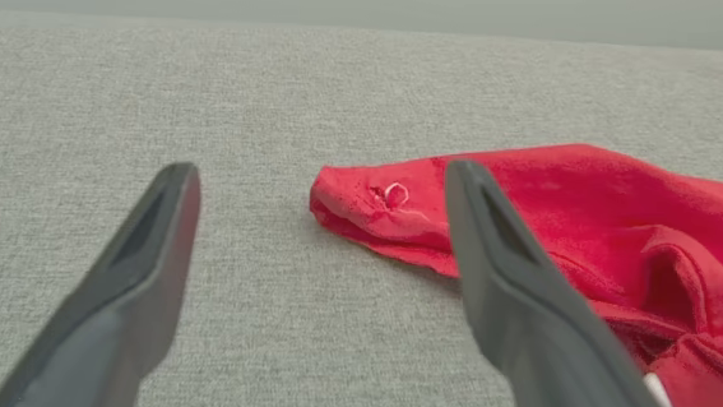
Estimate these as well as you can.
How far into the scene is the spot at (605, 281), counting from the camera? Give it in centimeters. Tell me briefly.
Relative to the camera, the spot at (605, 281) sits at a depth of 23.9 centimeters.
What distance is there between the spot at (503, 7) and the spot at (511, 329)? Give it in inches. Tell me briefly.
A string stretched from the spot at (503, 7) to the spot at (511, 329) would measure 24.9 inches.
